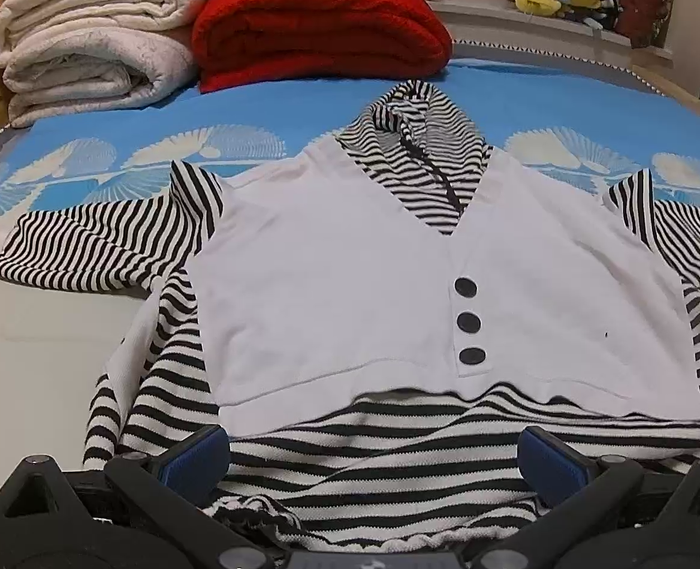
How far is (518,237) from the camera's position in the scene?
41.6 centimetres

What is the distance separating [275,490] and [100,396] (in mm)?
102

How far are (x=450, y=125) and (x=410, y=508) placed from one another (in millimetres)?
574

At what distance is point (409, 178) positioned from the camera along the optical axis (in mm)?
516

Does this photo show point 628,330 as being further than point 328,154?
No

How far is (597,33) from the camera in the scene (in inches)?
47.35

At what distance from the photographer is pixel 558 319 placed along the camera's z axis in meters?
0.327

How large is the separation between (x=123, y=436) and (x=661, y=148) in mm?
921

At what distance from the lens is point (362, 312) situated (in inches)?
13.23

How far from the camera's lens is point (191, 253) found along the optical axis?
407 millimetres

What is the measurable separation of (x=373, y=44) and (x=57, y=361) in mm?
846

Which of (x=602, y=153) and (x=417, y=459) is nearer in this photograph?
(x=417, y=459)

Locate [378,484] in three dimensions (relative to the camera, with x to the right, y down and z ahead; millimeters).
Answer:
(14, 101, 211)

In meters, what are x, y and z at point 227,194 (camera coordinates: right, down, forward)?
(-0.128, -0.095, 0.448)

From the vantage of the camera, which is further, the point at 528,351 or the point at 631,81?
the point at 631,81

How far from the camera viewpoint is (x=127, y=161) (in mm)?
631

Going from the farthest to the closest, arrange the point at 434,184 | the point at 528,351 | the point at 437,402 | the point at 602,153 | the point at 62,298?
the point at 602,153 → the point at 434,184 → the point at 62,298 → the point at 528,351 → the point at 437,402

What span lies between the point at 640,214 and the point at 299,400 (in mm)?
441

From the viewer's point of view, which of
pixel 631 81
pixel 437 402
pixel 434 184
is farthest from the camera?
pixel 631 81

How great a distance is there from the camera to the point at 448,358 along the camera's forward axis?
11.60 inches

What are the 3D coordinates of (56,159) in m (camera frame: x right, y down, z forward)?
(-0.548, -0.243, 0.680)

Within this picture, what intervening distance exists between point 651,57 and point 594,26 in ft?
0.803

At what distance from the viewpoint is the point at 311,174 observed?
53.0cm
